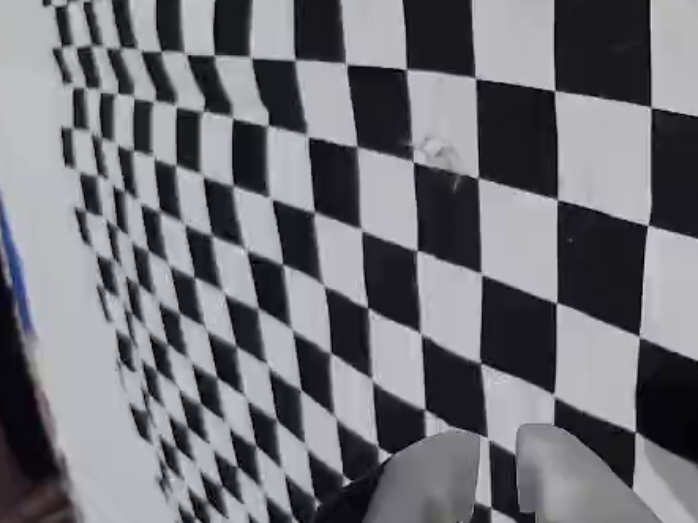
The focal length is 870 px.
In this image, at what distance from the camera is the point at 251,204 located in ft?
0.809

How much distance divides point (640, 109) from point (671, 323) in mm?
36

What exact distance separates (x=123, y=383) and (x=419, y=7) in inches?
11.95

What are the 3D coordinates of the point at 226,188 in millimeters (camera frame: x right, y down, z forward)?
(-37, -22, 257)

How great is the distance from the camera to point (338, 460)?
24.8 centimetres

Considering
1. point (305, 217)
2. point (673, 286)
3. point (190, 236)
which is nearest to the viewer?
point (673, 286)

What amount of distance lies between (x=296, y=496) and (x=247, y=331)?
6.0cm

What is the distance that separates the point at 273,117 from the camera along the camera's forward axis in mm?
224

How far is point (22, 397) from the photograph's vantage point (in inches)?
32.08

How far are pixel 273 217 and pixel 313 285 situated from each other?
23mm

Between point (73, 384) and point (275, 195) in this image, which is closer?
point (275, 195)

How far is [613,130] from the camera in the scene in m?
0.137

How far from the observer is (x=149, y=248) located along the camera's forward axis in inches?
12.86

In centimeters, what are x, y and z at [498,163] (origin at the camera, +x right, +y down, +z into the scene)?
(2.8, -1.9, 16.1)

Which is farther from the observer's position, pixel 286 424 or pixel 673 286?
pixel 286 424

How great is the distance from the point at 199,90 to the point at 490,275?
12.4 centimetres

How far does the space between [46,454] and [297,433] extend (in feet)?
2.043

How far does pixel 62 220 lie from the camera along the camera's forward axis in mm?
431

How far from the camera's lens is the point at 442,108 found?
0.169 m

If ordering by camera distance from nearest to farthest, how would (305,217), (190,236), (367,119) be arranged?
(367,119)
(305,217)
(190,236)

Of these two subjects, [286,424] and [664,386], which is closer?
[664,386]

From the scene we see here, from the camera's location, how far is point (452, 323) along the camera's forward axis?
0.187 metres

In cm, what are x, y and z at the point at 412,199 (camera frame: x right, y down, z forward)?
(1.4, -1.3, 18.5)
